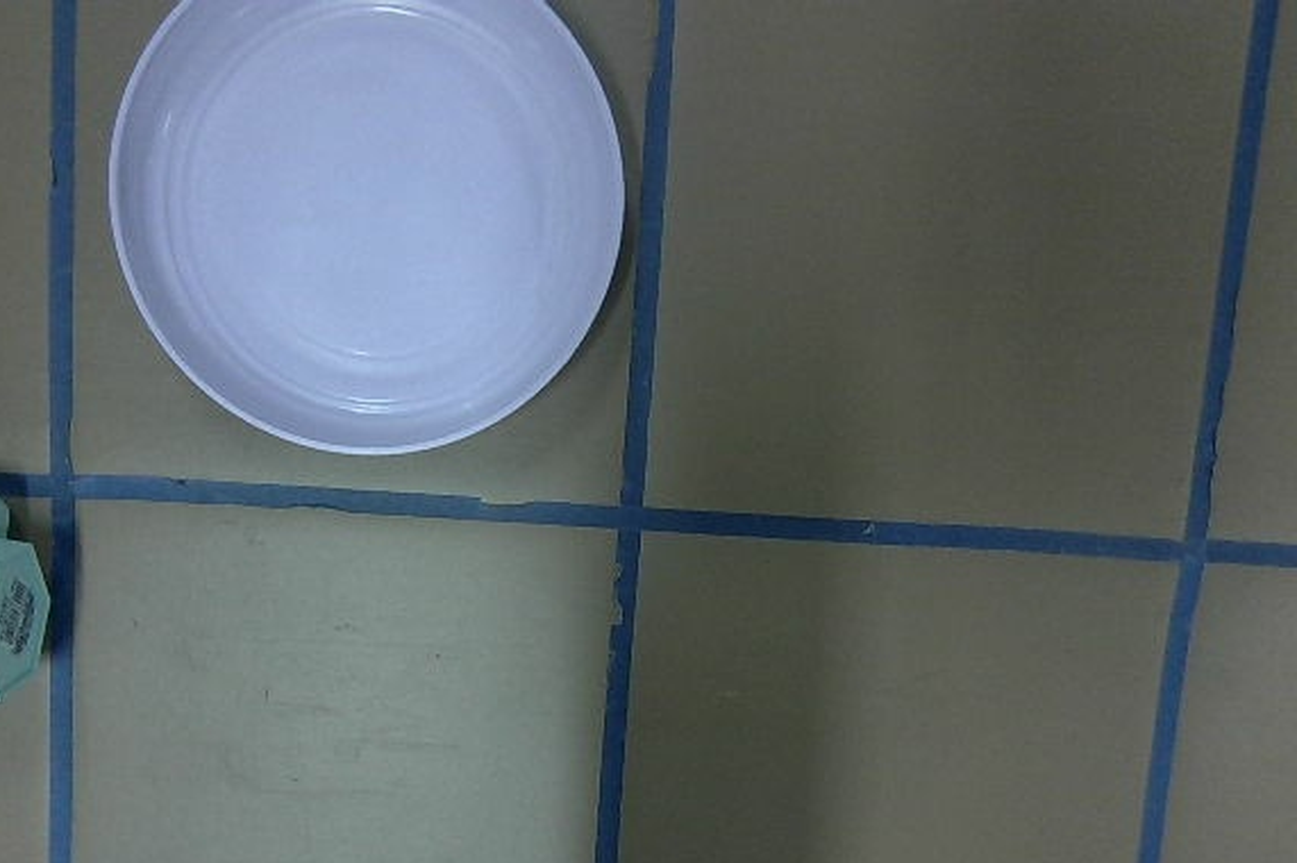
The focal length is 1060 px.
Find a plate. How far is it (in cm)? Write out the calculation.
Pixel: (371, 194)
Edges: (114, 227), (621, 227)
Size in pixels = 621 - 114 = 507 px
True size: about 20.0 cm
Distance = focal length * true size / size in pixels = 1060 * 20.0 / 507 = 41.8 cm
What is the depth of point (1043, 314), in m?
0.45
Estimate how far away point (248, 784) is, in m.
0.47
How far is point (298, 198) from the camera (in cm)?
43.2
